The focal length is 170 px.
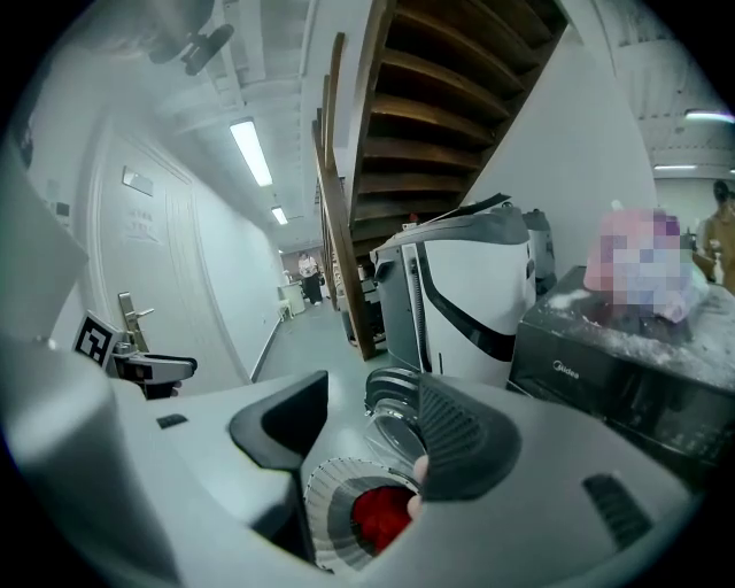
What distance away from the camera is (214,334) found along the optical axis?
1109 millimetres

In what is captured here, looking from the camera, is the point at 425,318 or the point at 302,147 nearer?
the point at 425,318

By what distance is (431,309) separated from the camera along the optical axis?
1.987ft

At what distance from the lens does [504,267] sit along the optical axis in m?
0.427

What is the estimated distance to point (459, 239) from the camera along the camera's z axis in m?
0.467

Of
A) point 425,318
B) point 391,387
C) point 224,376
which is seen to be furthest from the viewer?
point 224,376

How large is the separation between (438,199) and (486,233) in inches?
59.10

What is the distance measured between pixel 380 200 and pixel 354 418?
172.3 centimetres

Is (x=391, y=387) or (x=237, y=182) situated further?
(x=237, y=182)

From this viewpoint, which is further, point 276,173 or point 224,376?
point 276,173

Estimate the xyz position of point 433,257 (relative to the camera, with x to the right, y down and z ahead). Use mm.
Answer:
(197, -112, 546)

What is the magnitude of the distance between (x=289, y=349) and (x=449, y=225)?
2467mm

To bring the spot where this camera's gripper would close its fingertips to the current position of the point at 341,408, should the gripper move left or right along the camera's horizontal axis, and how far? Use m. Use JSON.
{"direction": "left", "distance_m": 0.226}

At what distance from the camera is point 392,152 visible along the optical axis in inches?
37.56

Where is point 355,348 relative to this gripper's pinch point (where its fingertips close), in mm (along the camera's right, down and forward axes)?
(-198, 596, 1820)

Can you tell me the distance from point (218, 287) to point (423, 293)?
1.839 m

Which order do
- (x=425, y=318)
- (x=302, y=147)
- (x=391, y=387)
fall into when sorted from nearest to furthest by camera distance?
(x=391, y=387) < (x=425, y=318) < (x=302, y=147)

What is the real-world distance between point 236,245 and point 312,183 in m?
1.604

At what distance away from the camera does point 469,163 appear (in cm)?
119.2

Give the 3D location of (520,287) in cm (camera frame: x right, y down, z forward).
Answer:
(46.0, -1.3, 44.7)

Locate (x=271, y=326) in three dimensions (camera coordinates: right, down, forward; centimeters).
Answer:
(-177.7, 60.9, 275.1)

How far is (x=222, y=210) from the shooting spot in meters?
1.616

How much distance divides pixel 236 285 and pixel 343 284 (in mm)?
1412

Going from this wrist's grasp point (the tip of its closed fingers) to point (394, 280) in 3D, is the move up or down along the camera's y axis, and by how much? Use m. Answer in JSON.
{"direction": "up", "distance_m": 0.101}

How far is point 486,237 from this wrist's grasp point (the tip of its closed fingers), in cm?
50.3

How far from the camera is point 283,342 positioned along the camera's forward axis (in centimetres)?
251.4

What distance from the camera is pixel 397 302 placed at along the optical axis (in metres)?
0.759
